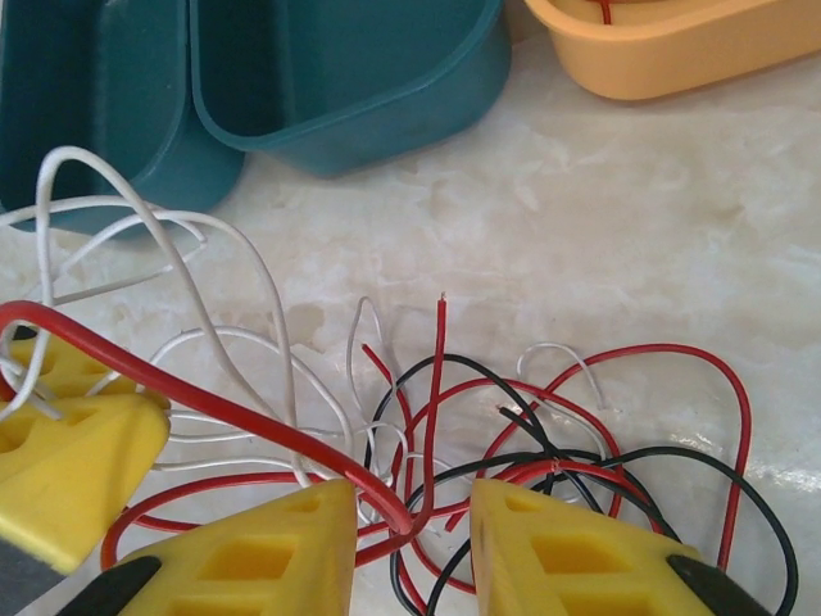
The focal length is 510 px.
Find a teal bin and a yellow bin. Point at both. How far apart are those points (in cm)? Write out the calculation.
Teal bin: pixel (335, 86), depth ≈ 30.2 cm
Yellow bin: pixel (631, 50), depth ≈ 18.2 cm
Gap across the image ≈ 13.2 cm
Depth gap = 30.2 - 18.2 = 12.0 cm
Total distance = sqrt(gap across the image^2 + depth gap^2) = sqrt(13.2^2 + 12.0^2) = 17.8 cm
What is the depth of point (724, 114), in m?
0.22
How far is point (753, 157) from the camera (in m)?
0.21
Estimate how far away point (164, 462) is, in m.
0.31
